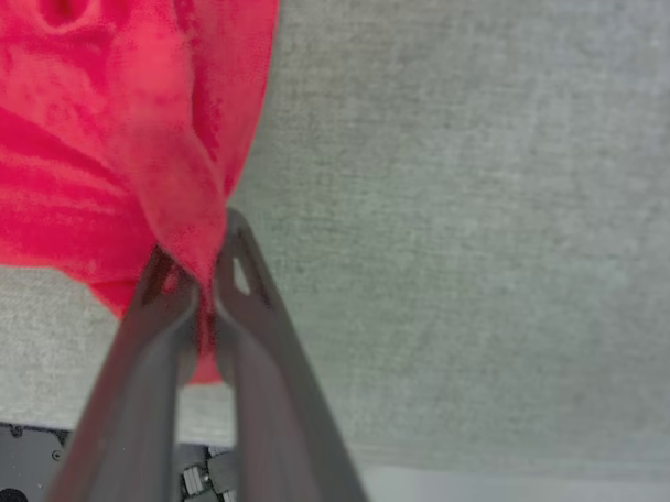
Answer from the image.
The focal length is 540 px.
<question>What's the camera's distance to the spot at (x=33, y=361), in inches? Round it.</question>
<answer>5 in</answer>
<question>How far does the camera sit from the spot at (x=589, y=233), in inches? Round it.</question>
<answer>5 in</answer>
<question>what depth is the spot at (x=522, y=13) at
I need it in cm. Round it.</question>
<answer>11 cm</answer>
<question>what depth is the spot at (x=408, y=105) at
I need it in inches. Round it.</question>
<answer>4 in</answer>
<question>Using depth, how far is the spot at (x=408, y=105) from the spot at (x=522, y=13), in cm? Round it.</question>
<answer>3 cm</answer>
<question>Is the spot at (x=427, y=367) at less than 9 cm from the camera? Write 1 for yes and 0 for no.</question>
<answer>0</answer>
